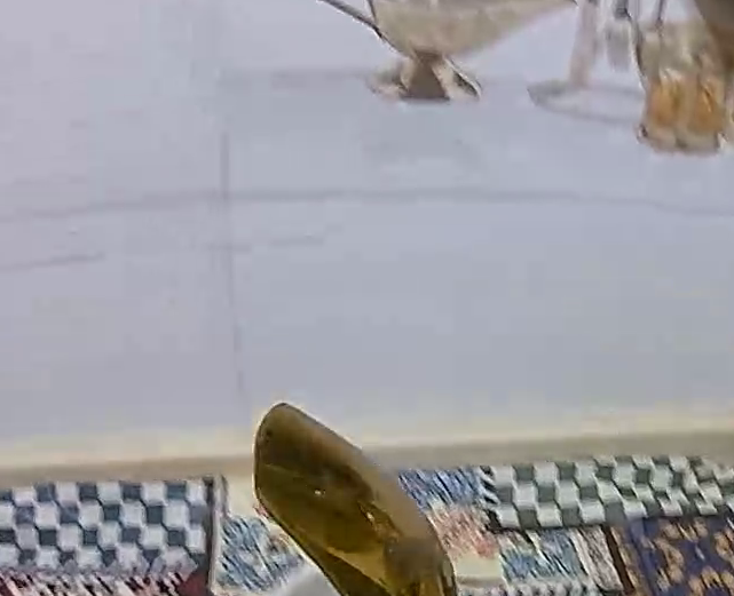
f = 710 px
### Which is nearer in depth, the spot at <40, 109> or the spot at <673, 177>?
That's the spot at <40, 109>.

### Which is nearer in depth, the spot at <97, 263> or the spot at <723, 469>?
That's the spot at <97, 263>.

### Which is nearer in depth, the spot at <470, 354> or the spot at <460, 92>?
That's the spot at <460, 92>.

